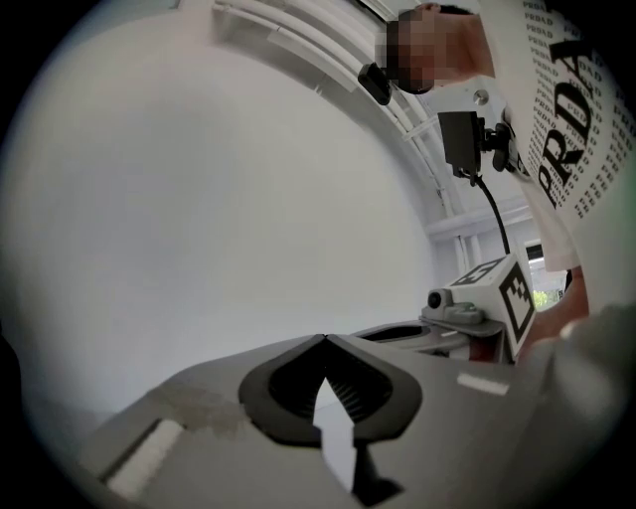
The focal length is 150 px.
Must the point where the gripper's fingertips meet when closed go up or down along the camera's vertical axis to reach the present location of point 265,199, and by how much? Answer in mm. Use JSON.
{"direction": "up", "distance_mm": 248}

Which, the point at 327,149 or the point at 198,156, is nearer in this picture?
the point at 198,156

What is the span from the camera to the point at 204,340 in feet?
0.99

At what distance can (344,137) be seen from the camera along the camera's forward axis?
2.902 ft

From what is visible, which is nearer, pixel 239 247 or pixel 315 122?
pixel 239 247

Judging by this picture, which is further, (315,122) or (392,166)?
(392,166)

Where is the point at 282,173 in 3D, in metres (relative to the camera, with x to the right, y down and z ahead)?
(-0.145, -0.326, 0.542)

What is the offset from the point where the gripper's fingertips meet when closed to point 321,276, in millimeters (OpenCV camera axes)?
(0, 27, 447)

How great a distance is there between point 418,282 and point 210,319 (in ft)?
4.55

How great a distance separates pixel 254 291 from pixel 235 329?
0.12 meters

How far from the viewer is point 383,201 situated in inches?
38.92

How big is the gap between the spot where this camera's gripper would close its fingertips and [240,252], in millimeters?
387

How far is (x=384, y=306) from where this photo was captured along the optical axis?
0.76m

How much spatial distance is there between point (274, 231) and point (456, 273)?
2.12 m

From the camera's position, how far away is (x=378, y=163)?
110.5 centimetres

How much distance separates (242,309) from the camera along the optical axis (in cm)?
38.2

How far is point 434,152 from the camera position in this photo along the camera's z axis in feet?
4.11

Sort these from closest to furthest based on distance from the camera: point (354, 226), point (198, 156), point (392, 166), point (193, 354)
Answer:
point (193, 354) → point (198, 156) → point (354, 226) → point (392, 166)

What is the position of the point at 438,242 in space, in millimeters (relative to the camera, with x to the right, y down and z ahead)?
(1621, -182, 1720)

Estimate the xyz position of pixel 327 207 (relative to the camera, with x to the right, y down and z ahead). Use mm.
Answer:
(36, -214, 646)

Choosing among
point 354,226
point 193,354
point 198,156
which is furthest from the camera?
point 354,226

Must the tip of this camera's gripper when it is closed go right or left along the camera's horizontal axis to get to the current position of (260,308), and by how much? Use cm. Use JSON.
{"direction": "left", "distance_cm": 17.9}

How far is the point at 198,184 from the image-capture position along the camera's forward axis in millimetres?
358

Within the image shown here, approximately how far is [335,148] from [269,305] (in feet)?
2.97

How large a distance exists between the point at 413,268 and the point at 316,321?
0.99 m

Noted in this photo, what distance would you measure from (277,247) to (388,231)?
760 millimetres

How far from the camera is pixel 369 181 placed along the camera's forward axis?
0.93m
